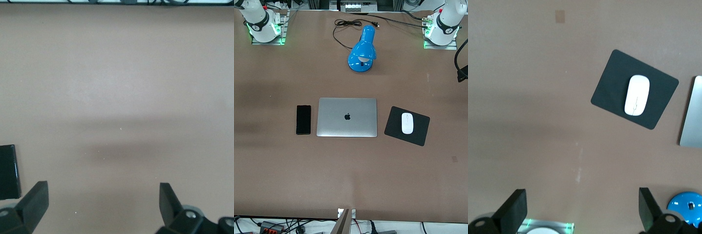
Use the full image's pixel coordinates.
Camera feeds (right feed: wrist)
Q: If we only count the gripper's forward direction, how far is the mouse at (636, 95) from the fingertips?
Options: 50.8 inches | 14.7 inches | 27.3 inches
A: 14.7 inches
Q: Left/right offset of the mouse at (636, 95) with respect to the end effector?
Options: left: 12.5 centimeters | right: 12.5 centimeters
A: right: 12.5 centimeters
